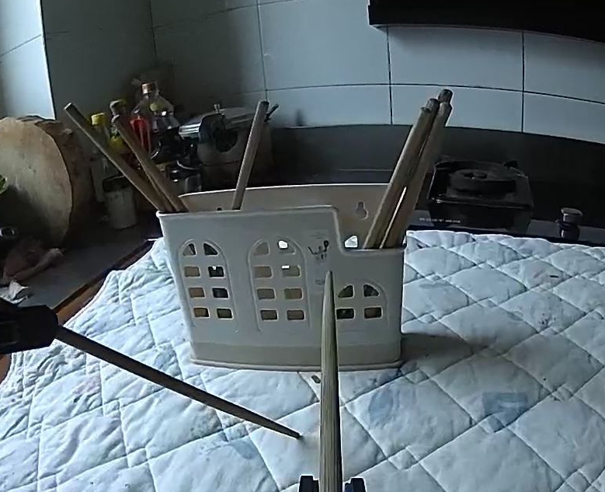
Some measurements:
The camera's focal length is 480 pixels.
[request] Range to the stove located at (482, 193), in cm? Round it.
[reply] 90 centimetres
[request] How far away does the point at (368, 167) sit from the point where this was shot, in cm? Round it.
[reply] 123 centimetres
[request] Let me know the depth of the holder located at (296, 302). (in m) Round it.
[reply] 0.38 metres
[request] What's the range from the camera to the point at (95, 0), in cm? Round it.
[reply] 104 centimetres
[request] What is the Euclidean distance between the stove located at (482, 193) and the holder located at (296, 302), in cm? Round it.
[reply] 64 centimetres
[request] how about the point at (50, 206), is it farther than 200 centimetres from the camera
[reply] no
